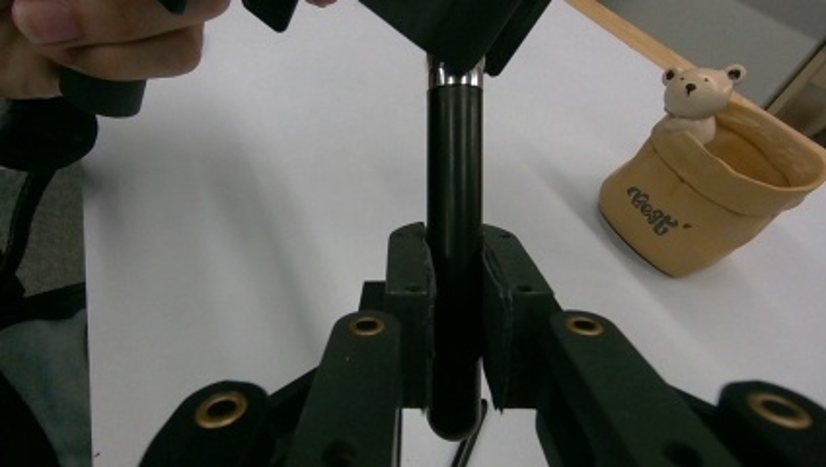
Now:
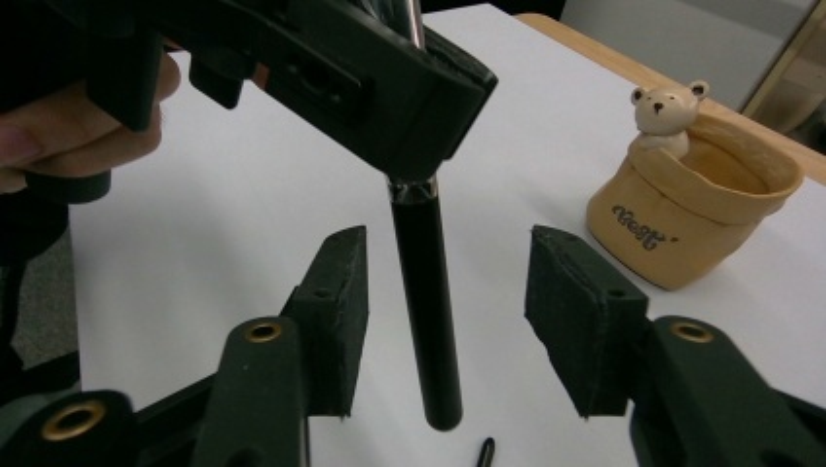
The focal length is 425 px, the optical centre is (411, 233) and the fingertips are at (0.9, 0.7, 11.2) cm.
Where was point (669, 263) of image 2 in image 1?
[677, 250]
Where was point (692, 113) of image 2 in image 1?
[724, 98]
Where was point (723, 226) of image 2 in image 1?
[739, 217]
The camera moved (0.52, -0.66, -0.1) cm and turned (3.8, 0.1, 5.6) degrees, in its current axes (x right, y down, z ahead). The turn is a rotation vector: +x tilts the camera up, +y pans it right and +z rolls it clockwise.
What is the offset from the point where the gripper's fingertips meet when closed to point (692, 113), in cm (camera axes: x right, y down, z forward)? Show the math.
In image 1: (724, 98)
Lens distortion: small, but the parallax is too slight for a reliable depth
Estimated depth ~ 20.5 cm
Right of the camera = (x - centre x) * depth / focal length = (692 - 411) * 20.5 / 425 = 13.6 cm
Down from the camera = (y - centre y) * depth / focal length = (113 - 233) * 20.5 / 425 = -5.8 cm
Offset = (right, down, depth) - fingertips = (13.6, -5.8, 20.5) - (0.9, 0.7, 11.2) = (12.7, -6.5, 9.3) cm
Between the fingers? no
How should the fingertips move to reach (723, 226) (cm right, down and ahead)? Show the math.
In image 1: (739, 217)
Lens distortion: small
Without the rotation = (739, 217) rotated by (-3.8, -0.1, -5.6) degrees = (735, 213)
Parallax in y = 213 - 226 = -13 px
Pixels from centre = 213 - 233 = -20 px
Depth = (focal length * move down - pixels from centre * move ahead) / parallax = (425 * (-0.66) - (-20) * (-0.1)) / (-13) = (-280.5 - 2) / (-13) = -282.5 / (-13) = 21.7 cm
Right of the camera ~ 16.1 cm
Down from the camera ~ -0.4 cm
Offset = (right, down, depth) - fingertips = (16.1, -0.4, 21.7) - (0.9, 0.7, 11.2) = (15.2, -1.1, 10.5) cm
Between the fingers? no
